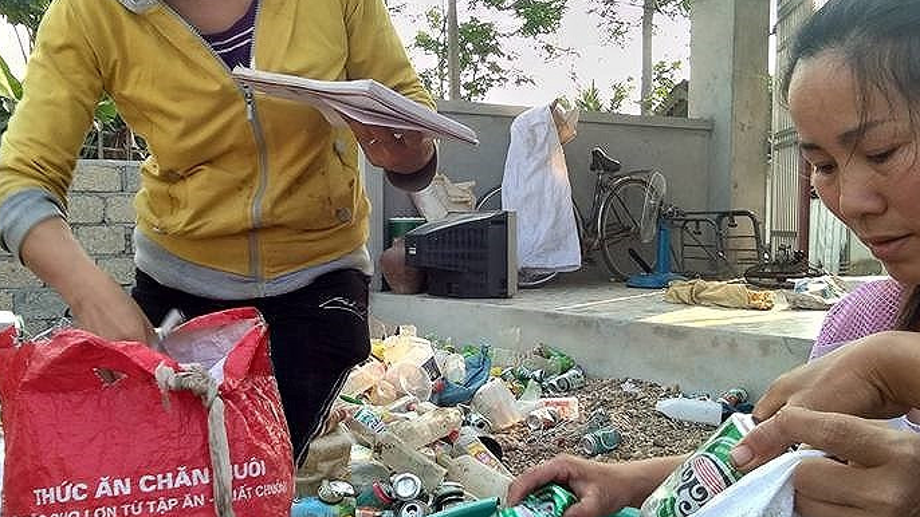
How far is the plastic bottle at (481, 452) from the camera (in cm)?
331.1
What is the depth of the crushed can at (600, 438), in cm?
358.6
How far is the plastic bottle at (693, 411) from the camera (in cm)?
397.5
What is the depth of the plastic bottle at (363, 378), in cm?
406.2
